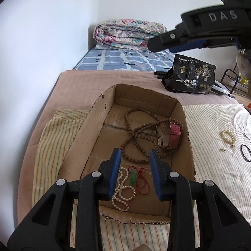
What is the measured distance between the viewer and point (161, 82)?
464mm

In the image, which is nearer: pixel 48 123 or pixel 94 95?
pixel 48 123

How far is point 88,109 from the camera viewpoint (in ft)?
1.00

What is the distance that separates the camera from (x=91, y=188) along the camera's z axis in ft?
0.21

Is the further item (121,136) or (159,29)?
(159,29)

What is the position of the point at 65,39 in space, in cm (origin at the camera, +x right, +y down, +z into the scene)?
(-28.6, -38.8, 38.4)

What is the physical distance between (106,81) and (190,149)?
0.37 metres

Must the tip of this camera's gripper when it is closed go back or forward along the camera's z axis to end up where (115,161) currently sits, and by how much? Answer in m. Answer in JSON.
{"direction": "back", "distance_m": 0.034}

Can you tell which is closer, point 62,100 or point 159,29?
point 62,100

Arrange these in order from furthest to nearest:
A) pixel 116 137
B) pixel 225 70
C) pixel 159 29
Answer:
pixel 225 70
pixel 159 29
pixel 116 137

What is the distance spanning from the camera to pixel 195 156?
0.23 metres

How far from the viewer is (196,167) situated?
0.21 m

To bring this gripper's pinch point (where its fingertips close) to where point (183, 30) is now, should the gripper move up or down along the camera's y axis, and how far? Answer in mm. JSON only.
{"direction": "up", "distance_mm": 115}

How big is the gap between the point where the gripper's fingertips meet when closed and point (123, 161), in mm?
85

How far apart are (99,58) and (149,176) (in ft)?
2.59

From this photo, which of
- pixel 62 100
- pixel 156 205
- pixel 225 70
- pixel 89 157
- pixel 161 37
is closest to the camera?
pixel 161 37

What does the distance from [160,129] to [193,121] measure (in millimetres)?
123

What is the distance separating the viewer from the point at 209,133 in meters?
0.28

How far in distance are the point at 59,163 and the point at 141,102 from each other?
0.769ft

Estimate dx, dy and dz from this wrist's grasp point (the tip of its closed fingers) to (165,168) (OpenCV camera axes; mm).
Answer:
(20, 2, -49)

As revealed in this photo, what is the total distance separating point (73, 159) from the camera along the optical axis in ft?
0.51

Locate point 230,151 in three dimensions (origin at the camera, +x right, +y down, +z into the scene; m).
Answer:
(0.299, 0.079, 0.236)

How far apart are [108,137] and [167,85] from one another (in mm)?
315

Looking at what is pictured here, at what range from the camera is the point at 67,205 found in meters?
0.06

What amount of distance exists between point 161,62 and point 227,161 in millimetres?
793

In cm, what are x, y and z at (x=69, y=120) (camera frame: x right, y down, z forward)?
(-13.5, -1.2, 26.4)

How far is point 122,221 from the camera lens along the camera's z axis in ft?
0.31
